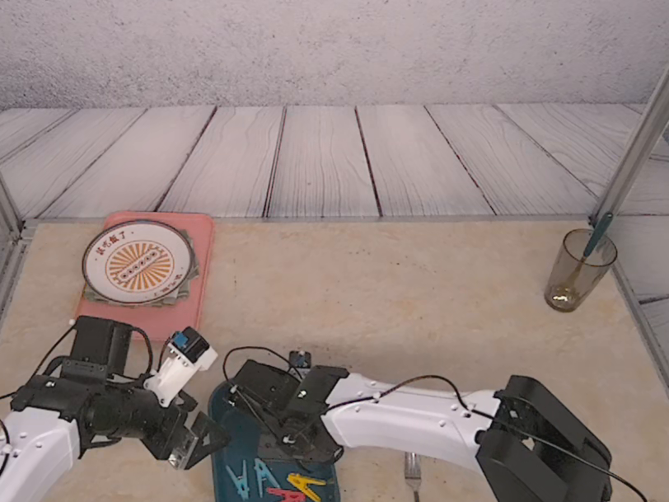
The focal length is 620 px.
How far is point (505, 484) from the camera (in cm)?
49.5
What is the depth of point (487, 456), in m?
0.498
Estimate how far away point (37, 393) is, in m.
0.599
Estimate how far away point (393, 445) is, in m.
0.594
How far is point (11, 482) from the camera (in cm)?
50.2
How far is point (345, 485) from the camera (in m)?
0.902
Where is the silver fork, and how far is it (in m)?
(414, 475), 0.905 m
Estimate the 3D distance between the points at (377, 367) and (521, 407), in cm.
48.1
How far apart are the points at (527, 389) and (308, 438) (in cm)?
22.9
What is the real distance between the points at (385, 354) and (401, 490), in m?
0.227
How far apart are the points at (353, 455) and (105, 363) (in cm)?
41.9
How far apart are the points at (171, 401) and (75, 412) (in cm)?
16.8
